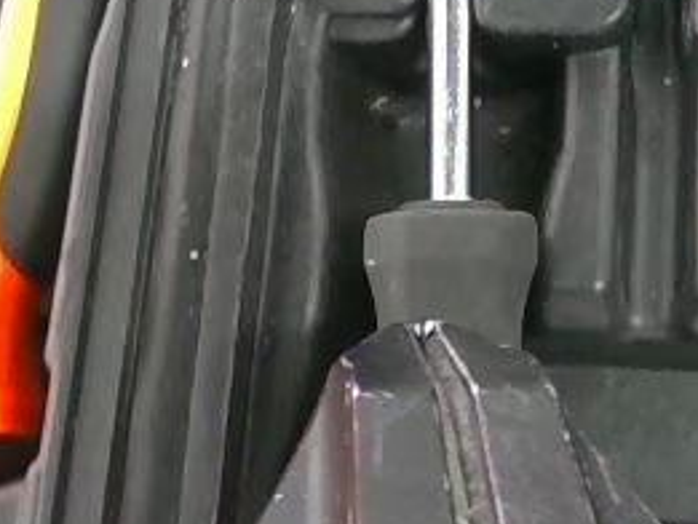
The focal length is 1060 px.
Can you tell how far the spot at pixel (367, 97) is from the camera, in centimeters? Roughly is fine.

Approximately 12 centimeters.

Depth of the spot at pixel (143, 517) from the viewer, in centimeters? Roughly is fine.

Close to 11 centimeters.

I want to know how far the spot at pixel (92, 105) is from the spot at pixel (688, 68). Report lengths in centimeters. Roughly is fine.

About 6 centimeters, straight-line.

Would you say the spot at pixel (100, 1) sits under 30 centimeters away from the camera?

Yes

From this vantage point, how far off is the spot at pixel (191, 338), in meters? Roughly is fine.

About 0.11 meters from the camera.

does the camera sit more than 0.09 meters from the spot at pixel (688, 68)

Yes

